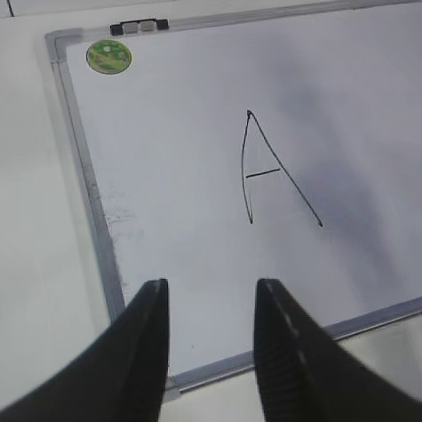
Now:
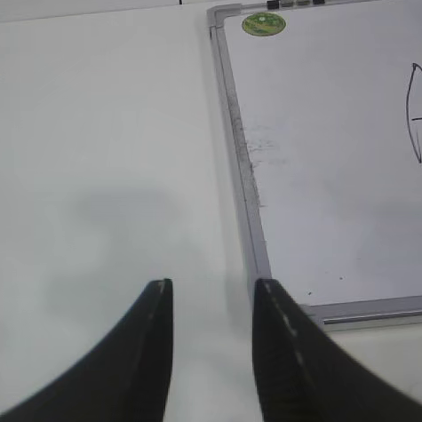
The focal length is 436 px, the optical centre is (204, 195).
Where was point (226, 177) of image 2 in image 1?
[89, 256]
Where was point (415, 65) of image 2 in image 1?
[249, 113]
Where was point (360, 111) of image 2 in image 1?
[204, 169]
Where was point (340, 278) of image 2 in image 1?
[192, 349]
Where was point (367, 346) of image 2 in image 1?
[212, 405]
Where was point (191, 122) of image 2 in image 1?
[46, 190]
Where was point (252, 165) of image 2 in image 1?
[113, 241]
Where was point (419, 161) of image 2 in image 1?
[251, 221]
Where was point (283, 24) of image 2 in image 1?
[129, 57]
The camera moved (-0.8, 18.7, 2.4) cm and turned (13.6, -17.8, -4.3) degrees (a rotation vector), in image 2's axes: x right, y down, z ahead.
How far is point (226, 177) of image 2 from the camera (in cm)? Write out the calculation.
Match in image 1: (89, 256)
Lens distortion: small
Without the rotation = (89, 256) rotated by (-13.6, 17.8, 4.3) degrees = (216, 360)
Disparity in y = 360 − 177 = 183 px
Pixels from centre = 360 − 195 = 165 px
Depth = (focal length × move down − pixels from centre × move ahead) / disparity = (436 × 18.7 − 165 × 2.4) / 183 = (8153.2 − 396) / 183 = 7757.2 / 183 = 42.4 cm
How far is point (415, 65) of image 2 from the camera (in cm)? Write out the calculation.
Match in image 1: (249, 113)
Lens distortion: small
Without the rotation = (249, 113) rotated by (-13.6, 17.8, 4.3) degrees = (397, 225)
Disparity in y = 225 − 65 = 160 px
Pixels from centre = 225 − 195 = 30 px
Depth = (focal length × move down − pixels from centre × move ahead) / disparity = (436 × 18.7 − 30 × 2.4) / 160 = (8153.2 − 72) / 160 = 8081.2 / 160 = 50.5 cm
